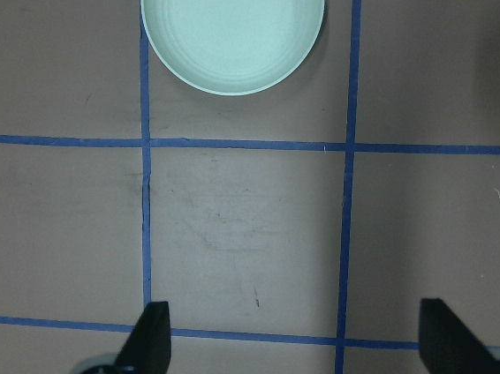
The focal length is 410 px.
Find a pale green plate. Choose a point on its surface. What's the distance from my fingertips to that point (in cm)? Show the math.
Where the fingertips would meet: pixel (291, 310), depth: about 16.0 cm
Pale green plate: pixel (233, 17), depth: about 46.4 cm
Ahead = object depth - fingertip depth = 46.4 - 16.0 = 30.4 cm
Right of the fingertips: about -4.4 cm
Down from the fingertips: about -22.3 cm
Straight-line distance = sqrt(ahead^2 + right^2 + down^2) = sqrt(30.4^2 + (-4.4)^2 + (-22.3)^2) = 38.0 cm
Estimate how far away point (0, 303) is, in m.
0.532
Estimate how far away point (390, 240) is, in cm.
48.2
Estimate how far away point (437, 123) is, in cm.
46.2
